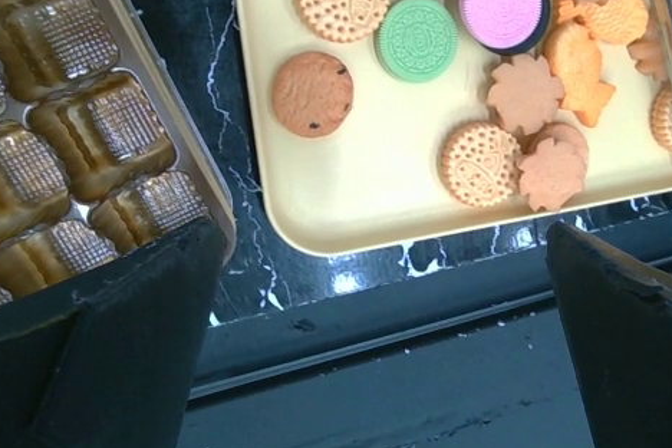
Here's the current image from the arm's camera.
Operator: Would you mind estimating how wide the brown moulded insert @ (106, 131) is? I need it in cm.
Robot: It's about 4.3 cm across.
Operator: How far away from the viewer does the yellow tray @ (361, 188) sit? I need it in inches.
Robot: Roughly 11.9 in.
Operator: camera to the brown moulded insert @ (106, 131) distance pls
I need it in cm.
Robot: The camera is 21.9 cm from the brown moulded insert @ (106, 131).
